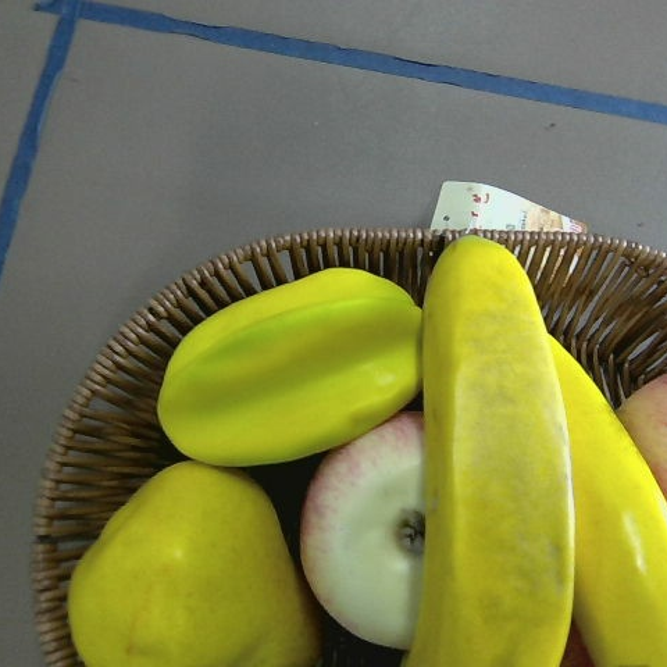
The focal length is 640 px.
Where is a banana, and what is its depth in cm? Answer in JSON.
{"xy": [498, 559], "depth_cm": 16.9}
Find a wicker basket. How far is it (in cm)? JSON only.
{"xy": [637, 313], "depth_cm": 27.7}
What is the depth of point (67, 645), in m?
0.224
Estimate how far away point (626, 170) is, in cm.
31.4
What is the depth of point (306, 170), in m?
0.305
